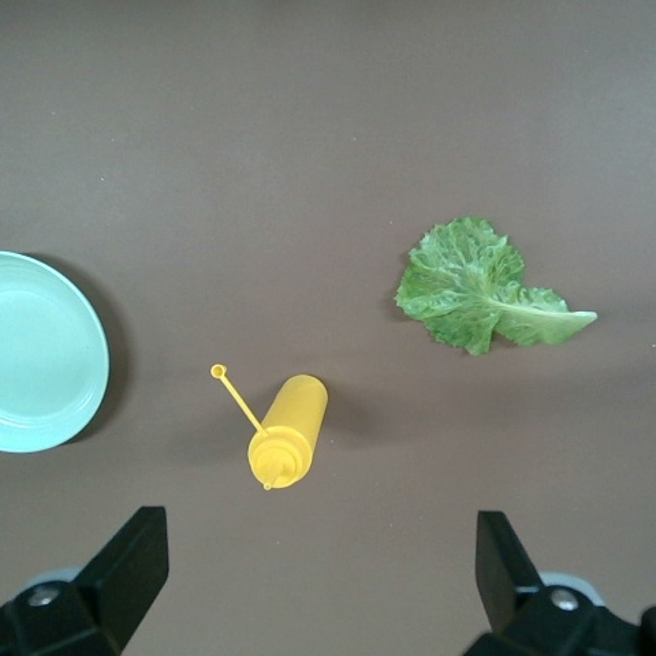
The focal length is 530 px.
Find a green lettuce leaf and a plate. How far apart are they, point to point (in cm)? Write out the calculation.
Green lettuce leaf: at (462, 287), depth ≈ 48.3 cm
Plate: at (12, 338), depth ≈ 51.9 cm
Offset across the image ≈ 44.0 cm
Depth offset = 51.9 − 48.3 = 3.6 cm
Straight-line distance = √(offset across the image² + depth offset²) = √(44.0² + 3.6²) = 44.1 cm
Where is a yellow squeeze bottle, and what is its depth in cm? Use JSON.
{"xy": [283, 443], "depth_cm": 37.9}
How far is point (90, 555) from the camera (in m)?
0.572
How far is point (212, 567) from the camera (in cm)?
57.1
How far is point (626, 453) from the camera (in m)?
0.529
